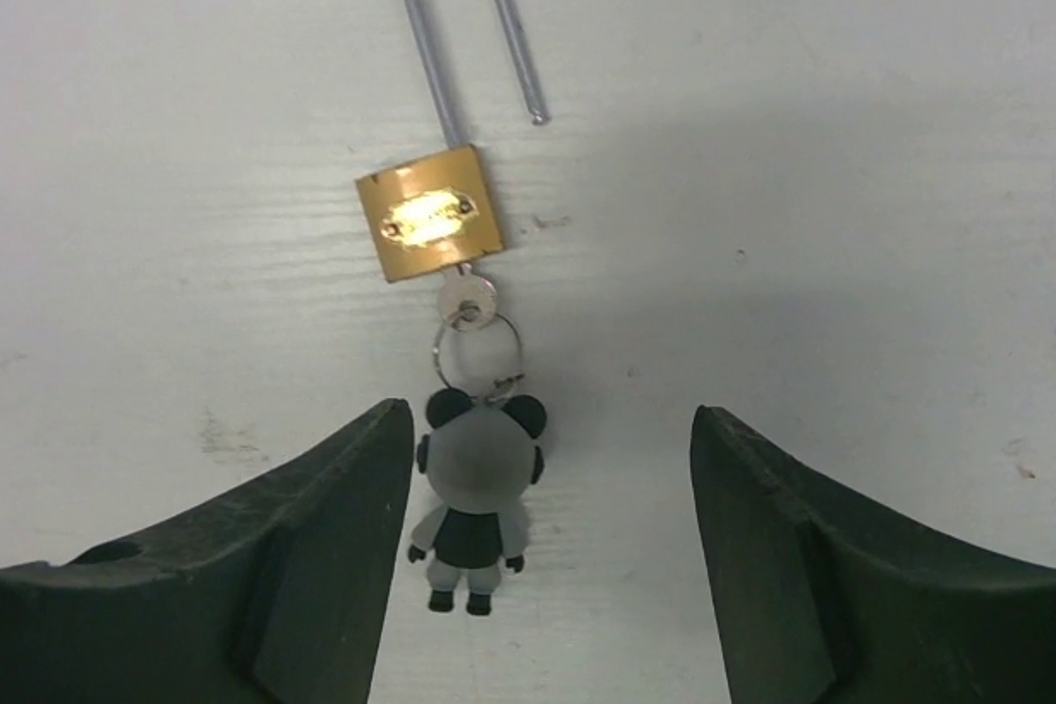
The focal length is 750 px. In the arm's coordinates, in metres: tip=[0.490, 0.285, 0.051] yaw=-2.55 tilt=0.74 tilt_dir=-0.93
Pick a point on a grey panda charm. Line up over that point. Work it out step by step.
Grey panda charm: at (481, 455)
Going straight down, the gripper lands at: (557, 377)
Gap right in the image ≈ -0.018 m
Gap up in the image ≈ -0.016 m
Image right, in the arm's axes = (cos(yaw), sin(yaw)) = (cos(-2.55), sin(-2.55)) = (-0.830, -0.558)
Image up, in the arm's axes = (-sin(yaw), cos(yaw)) = (0.558, -0.830)
Move = gap right · image right + gap up · image up = -0.018 · (-0.830, -0.558) + (-0.016) · (0.558, -0.830) = (0.006, 0.023) m
Target = tip + move = (0.490, 0.285) + (0.006, 0.023) = (0.496, 0.308) m
Distance to move = √(0.006² + 0.023²) = 0.024 m
Lined up already (within 0.02 m)? 0.024 ≥ 0.02, so no
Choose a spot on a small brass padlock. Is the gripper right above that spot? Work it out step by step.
Small brass padlock: at (426, 199)
Going straight down, the gripper lands at: (557, 377)
Gap right in the image ≈ -0.030 m
Gap up in the image ≈ 0.044 m
Image right, in the arm's axes = (cos(yaw), sin(yaw)) = (cos(-2.55), sin(-2.55)) = (-0.830, -0.558)
Image up, in the arm's axes = (-sin(yaw), cos(yaw)) = (0.558, -0.830)
Move = gap right · image right + gap up · image up = -0.030 · (-0.830, -0.558) + 0.044 · (0.558, -0.830) = (0.049, -0.020) m
Target = tip + move = (0.490, 0.285) + (0.049, -0.020) = (0.539, 0.265) m
Distance to move = √(0.049² + (-0.020)²) = 0.053 m
Lined up (within 0.02 m)? 0.053 ≥ 0.02, so no
